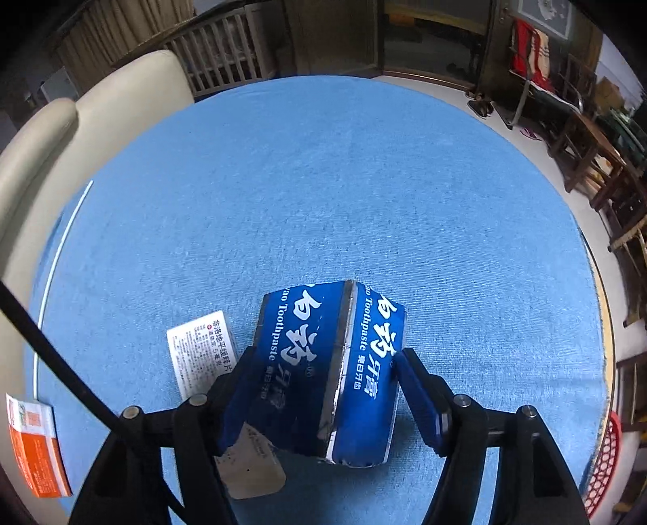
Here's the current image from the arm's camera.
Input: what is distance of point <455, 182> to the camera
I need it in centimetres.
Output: About 20.8 cm
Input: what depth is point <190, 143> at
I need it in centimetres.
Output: About 28.5 cm
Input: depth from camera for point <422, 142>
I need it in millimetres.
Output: About 236 mm
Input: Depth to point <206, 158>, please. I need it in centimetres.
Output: About 26.1 cm
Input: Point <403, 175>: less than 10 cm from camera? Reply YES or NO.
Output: NO
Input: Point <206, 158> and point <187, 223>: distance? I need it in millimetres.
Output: About 109 mm
